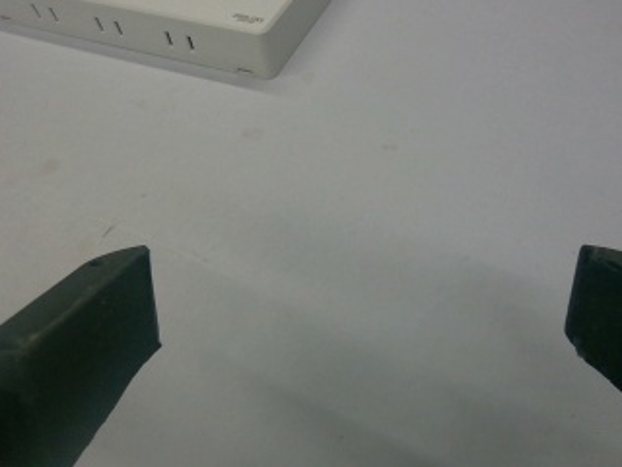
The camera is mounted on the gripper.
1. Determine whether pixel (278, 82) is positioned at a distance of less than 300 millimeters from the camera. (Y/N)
Y
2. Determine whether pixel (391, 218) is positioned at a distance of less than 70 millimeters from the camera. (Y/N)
N
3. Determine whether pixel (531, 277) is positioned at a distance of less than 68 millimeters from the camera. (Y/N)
N
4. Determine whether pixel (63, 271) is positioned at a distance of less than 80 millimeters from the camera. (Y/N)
N
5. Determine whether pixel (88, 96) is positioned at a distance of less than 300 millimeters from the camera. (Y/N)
Y
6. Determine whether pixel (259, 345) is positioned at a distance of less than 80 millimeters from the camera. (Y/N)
N
